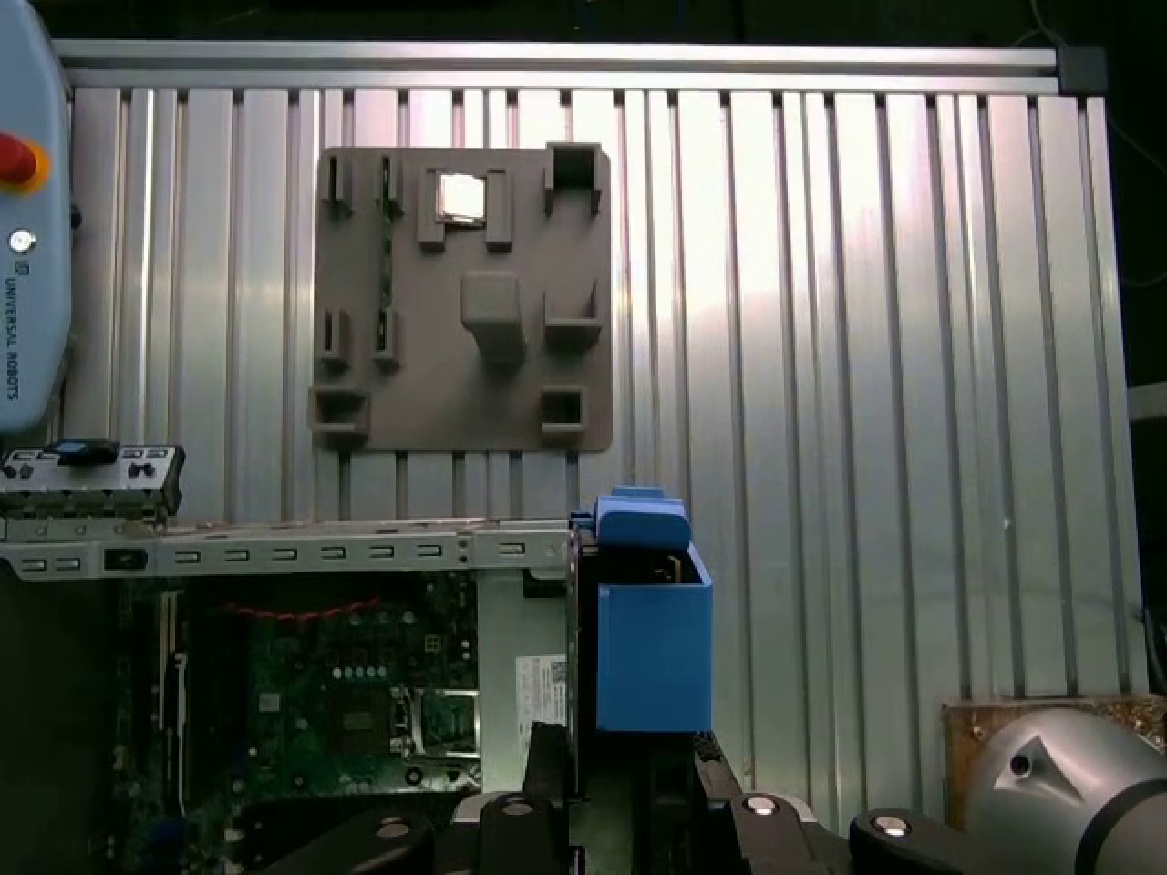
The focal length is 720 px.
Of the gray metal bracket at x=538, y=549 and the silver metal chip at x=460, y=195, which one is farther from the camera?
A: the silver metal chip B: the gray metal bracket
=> A: the silver metal chip
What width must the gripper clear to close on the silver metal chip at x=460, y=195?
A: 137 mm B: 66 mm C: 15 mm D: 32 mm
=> D: 32 mm
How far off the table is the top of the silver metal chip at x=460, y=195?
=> 18 mm.
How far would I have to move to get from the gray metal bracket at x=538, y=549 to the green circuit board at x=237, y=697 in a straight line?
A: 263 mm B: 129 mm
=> A: 263 mm
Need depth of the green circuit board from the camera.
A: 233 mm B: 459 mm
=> B: 459 mm
